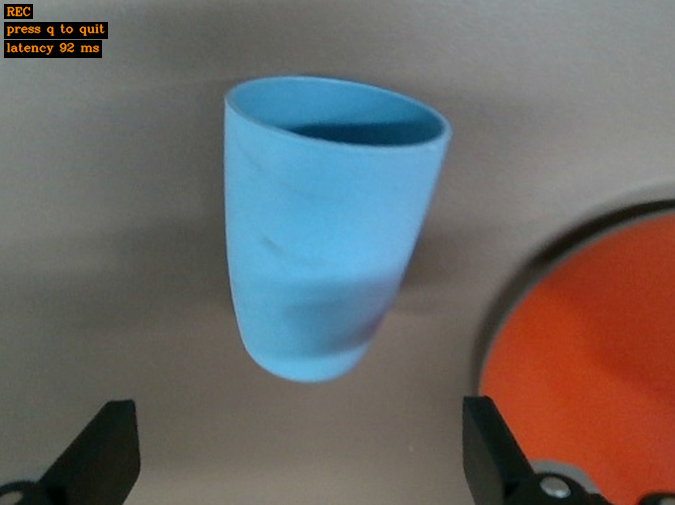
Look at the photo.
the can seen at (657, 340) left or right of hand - Right
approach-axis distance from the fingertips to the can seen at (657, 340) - 0.013 meters
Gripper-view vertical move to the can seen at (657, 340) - Up
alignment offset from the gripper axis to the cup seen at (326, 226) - 0.007 meters right; 0.051 meters up
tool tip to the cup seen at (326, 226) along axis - 0.023 meters
